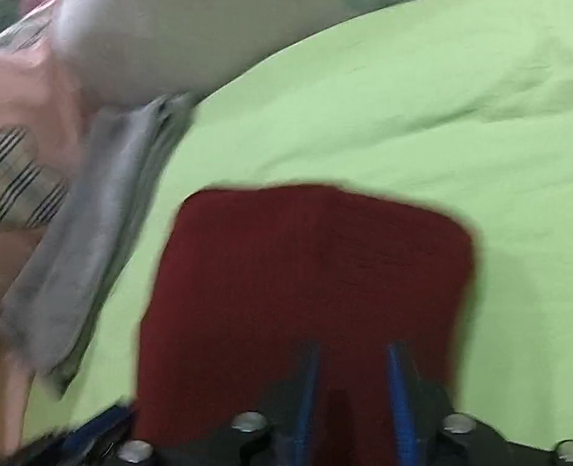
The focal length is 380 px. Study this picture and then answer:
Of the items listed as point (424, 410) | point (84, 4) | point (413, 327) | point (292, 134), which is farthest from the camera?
point (84, 4)

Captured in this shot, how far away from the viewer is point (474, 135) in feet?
0.782

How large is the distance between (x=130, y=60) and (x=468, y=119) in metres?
0.547

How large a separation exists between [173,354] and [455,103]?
0.840 feet

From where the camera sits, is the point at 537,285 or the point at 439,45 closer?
the point at 537,285

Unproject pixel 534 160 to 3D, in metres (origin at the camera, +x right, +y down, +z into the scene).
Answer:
(0.153, -0.049, 0.198)

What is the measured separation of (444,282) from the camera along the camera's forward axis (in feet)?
0.535

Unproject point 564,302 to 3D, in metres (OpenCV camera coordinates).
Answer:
(0.133, 0.033, 0.145)

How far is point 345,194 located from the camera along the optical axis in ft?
0.706

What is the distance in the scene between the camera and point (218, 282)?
207 mm

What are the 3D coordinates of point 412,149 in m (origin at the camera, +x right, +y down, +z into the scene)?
(0.092, -0.063, 0.267)

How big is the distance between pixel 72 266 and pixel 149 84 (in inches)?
12.70

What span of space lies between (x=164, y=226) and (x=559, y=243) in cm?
41.8

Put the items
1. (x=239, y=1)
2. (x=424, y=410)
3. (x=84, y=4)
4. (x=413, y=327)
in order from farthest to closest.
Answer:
(x=84, y=4) → (x=239, y=1) → (x=413, y=327) → (x=424, y=410)

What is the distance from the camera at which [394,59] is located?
325 mm

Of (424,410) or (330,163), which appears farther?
(330,163)

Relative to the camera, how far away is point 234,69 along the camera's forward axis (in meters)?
0.523

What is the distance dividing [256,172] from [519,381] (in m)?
0.300

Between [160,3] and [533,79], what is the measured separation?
487mm

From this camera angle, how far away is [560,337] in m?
0.137

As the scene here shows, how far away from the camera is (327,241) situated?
0.195 m

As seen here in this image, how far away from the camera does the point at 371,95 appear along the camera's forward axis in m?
0.320

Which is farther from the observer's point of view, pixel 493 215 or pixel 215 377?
pixel 493 215
